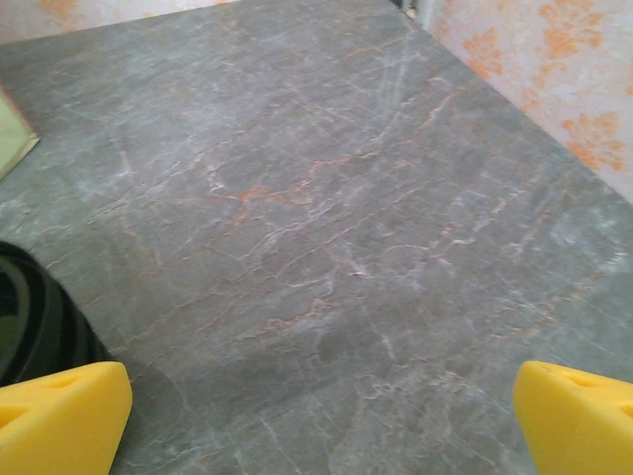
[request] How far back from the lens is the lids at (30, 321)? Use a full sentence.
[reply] From where the picture was taken, the lids at (30, 321) are about 110 mm away.
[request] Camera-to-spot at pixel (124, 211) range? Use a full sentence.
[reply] The spot at pixel (124, 211) is at a depth of 225 mm.
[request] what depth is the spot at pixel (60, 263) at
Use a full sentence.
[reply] Along the camera's viewing axis, the spot at pixel (60, 263) is 204 mm out.
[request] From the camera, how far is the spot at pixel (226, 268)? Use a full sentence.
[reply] The camera depth at the spot at pixel (226, 268) is 202 mm.
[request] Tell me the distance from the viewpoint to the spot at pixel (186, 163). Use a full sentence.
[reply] In this image, the depth of the spot at pixel (186, 163) is roughly 248 mm.
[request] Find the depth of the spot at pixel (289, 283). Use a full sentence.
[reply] From the lens, the spot at pixel (289, 283) is about 196 mm away.
